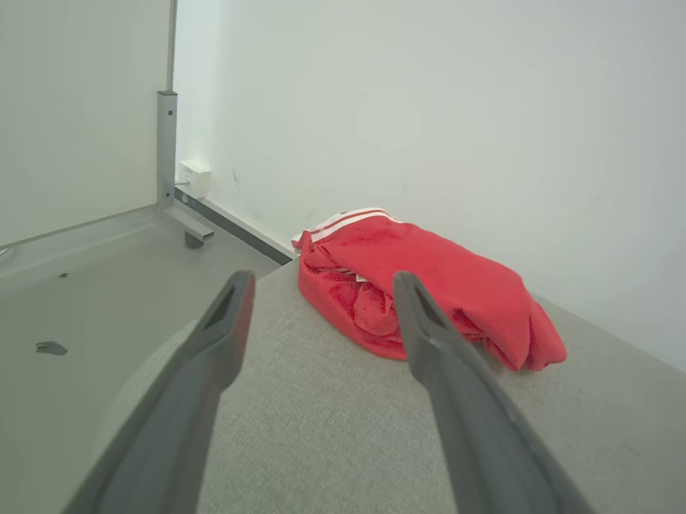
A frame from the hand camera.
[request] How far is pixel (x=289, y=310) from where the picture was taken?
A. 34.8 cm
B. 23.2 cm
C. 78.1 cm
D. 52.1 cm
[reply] A
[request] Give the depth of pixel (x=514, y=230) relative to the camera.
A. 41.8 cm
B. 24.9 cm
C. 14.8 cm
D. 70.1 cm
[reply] D
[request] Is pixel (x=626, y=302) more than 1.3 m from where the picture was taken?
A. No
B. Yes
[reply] A
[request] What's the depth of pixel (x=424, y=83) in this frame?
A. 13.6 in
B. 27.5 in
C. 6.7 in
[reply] B
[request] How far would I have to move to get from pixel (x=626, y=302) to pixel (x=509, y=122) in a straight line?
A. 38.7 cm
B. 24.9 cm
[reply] A
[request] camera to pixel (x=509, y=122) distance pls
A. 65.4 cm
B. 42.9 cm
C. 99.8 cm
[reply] A
